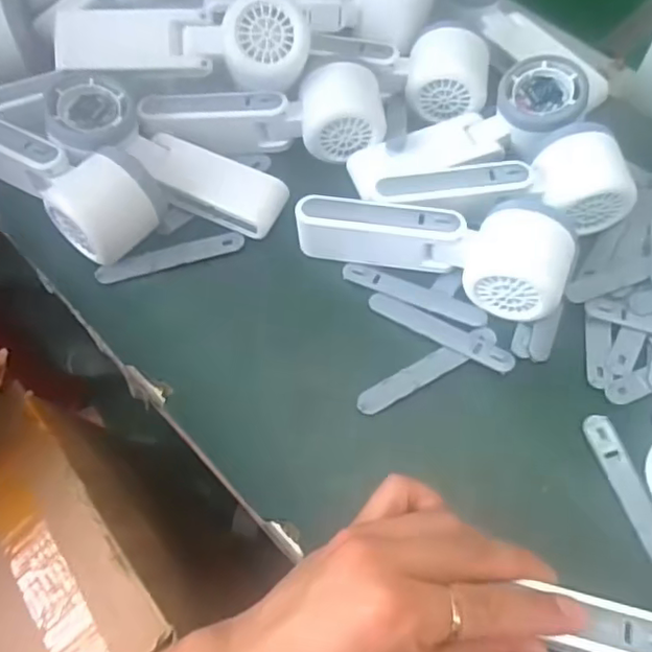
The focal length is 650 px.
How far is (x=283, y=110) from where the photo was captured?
1.426ft

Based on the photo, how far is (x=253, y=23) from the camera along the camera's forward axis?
16.13 inches

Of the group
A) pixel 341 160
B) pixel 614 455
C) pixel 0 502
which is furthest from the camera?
pixel 0 502

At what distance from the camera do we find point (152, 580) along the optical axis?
20.37 inches

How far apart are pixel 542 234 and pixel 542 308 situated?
0.043 metres

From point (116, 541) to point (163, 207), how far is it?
11.54 inches

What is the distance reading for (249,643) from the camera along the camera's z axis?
0.970ft

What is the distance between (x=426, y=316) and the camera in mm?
401

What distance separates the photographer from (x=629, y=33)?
51.4cm

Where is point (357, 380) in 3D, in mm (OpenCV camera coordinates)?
(19, 32, 384)

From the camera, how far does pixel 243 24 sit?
1.341ft

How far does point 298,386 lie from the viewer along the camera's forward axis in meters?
0.383

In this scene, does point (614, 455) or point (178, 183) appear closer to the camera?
point (614, 455)

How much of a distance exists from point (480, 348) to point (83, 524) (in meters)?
0.373

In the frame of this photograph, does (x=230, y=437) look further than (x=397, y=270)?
No

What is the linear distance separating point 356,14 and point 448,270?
21.2 cm

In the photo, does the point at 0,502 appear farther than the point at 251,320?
Yes

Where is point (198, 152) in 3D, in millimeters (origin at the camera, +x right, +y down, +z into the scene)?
(-86, -117, 433)

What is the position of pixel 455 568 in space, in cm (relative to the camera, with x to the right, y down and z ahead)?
(5.6, 10.5, 28.3)

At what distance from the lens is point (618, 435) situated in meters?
0.365

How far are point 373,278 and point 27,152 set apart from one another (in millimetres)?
233

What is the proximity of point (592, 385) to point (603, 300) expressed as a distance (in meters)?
0.055

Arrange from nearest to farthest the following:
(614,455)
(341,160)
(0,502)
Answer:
(614,455) < (341,160) < (0,502)
